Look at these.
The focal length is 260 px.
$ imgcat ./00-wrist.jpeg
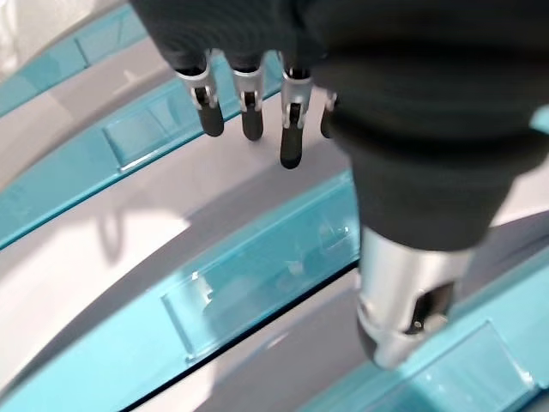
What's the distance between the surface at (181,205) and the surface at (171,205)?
0.7 centimeters

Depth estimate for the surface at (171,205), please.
17.3 centimeters

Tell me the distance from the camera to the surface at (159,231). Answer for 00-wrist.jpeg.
16.9 centimeters

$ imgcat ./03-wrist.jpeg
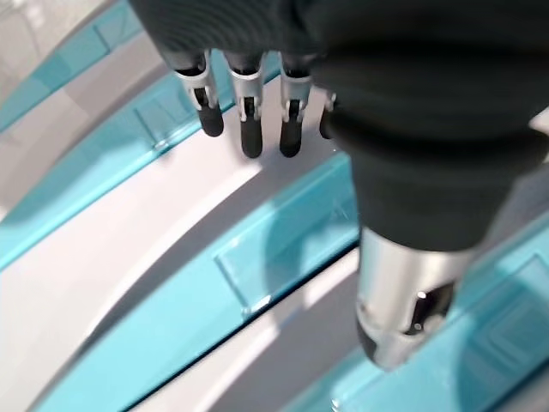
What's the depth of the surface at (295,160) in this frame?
17.3 centimeters

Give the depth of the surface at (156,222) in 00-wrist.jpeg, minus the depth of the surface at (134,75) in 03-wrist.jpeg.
-5.4 centimeters

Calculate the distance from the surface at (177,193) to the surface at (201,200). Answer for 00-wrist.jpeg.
1.7 centimeters

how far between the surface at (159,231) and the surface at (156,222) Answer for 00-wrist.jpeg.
0.7 centimeters

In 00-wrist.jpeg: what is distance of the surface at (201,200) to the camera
17.2 centimeters

